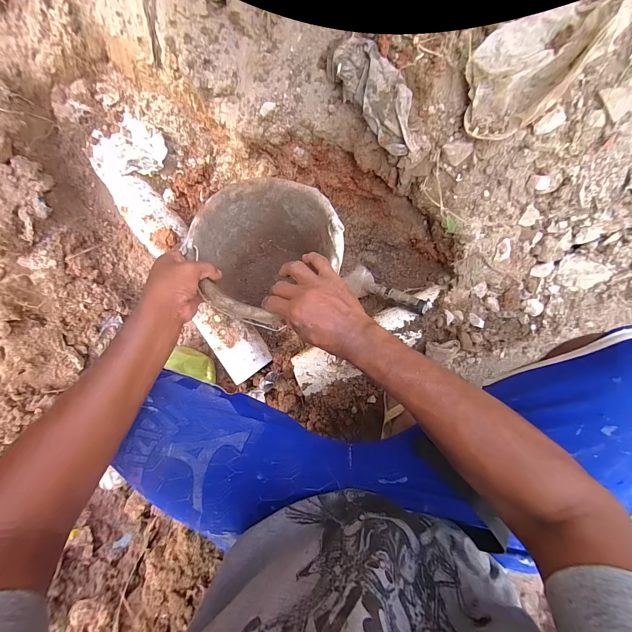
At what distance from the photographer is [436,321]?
59.9 centimetres

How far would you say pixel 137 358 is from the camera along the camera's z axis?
0.330 m

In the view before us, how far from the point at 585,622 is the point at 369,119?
1.831ft

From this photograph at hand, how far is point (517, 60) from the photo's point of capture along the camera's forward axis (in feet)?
1.221

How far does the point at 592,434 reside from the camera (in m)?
0.291

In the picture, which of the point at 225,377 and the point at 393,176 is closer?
the point at 393,176

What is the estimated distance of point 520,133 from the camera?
44.5 centimetres

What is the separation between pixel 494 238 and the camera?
53.0 centimetres

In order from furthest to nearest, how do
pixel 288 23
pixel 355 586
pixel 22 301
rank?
pixel 22 301
pixel 288 23
pixel 355 586

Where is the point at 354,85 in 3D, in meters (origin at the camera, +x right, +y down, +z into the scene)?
(0.057, -0.338, 0.435)

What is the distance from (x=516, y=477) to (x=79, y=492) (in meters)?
0.402

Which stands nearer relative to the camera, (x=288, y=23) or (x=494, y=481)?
(x=494, y=481)

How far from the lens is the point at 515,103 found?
0.408 meters

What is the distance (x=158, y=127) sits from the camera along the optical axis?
0.658m

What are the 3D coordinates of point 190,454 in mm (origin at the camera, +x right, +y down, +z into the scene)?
(-162, 180, 386)

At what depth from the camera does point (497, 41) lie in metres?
0.372

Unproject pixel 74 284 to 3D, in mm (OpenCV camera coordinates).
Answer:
(-537, -70, 662)

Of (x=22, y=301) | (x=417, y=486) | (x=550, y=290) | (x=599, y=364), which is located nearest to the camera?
(x=599, y=364)

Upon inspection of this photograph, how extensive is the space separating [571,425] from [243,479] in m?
0.382

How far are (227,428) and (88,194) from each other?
669mm

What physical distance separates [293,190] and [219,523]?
49.9 cm

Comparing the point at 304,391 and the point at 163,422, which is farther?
the point at 304,391

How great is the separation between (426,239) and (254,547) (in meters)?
0.602
